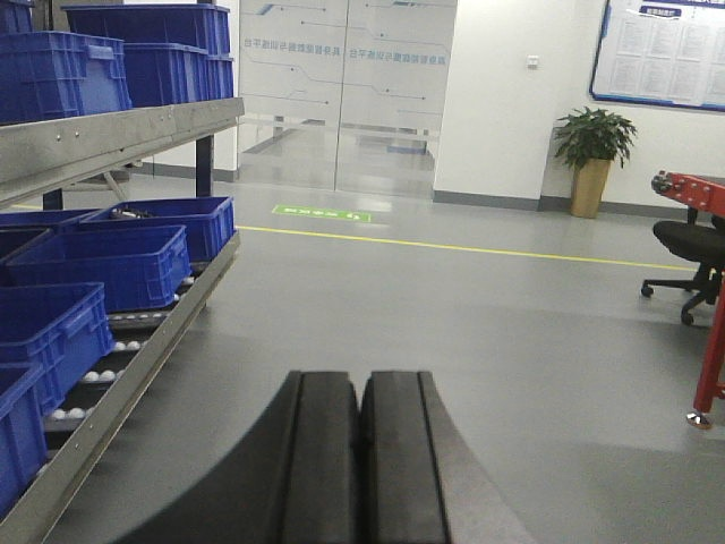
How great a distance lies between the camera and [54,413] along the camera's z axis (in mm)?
1070

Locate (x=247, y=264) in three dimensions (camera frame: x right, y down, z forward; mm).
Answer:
(-568, 87, 3002)

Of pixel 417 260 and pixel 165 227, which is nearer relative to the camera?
pixel 165 227

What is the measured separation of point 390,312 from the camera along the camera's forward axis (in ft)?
8.347

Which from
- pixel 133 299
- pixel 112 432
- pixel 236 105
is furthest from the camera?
pixel 236 105

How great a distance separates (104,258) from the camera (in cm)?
152.2

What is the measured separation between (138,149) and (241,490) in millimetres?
1215

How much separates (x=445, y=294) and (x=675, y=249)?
1.165 m

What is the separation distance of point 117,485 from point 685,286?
2.821 metres

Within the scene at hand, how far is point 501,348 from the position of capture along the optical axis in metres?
2.285

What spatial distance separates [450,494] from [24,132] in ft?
2.881

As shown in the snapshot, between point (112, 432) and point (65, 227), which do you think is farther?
point (65, 227)

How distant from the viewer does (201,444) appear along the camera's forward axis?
1545 millimetres

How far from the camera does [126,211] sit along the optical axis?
2181 millimetres

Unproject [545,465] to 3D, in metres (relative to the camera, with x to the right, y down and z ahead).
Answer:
(0.544, 0.614, 1.592)

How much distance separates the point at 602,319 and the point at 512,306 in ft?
1.366

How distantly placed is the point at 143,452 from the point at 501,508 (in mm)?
1610

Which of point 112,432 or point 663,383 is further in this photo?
point 663,383

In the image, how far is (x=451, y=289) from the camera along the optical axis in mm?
2915

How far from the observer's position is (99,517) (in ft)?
4.177

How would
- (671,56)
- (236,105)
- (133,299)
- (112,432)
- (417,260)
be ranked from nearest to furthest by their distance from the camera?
(112,432) → (133,299) → (236,105) → (417,260) → (671,56)

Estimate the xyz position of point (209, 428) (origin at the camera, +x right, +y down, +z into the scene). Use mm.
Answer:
(-416, 521, 1616)

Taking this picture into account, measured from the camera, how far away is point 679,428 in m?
1.834
